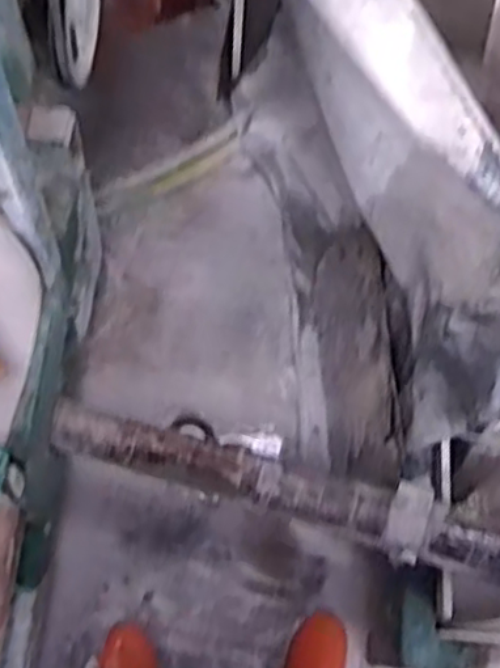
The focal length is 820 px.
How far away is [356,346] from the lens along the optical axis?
1.297 metres

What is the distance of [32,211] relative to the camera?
85.1 centimetres

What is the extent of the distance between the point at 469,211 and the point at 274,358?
0.573 m

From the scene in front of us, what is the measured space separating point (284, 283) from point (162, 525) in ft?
1.564

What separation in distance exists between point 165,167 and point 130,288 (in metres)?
0.258

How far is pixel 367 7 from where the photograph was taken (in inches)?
35.03

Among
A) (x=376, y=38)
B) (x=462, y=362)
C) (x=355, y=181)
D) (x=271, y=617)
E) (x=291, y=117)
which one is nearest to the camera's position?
(x=376, y=38)

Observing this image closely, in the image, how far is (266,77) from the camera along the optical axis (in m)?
1.517

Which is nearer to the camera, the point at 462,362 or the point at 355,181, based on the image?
the point at 462,362

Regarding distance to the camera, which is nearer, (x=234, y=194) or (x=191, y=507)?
(x=191, y=507)

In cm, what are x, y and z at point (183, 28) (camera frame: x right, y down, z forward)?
(-13.0, -60.0, 158.6)

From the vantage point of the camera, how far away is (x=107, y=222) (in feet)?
4.796

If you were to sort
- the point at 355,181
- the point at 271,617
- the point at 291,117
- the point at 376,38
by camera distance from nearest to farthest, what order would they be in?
1. the point at 376,38
2. the point at 355,181
3. the point at 271,617
4. the point at 291,117

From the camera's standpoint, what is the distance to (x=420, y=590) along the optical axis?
3.663 feet

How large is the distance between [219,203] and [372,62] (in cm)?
63.7

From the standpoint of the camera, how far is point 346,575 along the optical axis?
127.3 centimetres

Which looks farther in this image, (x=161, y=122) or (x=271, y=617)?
(x=161, y=122)

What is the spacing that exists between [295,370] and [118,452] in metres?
0.452

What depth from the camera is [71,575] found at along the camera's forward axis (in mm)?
1246

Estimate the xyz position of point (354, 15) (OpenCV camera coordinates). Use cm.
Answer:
(11.4, -35.0, 89.7)

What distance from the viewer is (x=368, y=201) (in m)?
1.168

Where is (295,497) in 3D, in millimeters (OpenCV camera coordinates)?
(55, 200, 1017)

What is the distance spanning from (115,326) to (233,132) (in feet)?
1.407
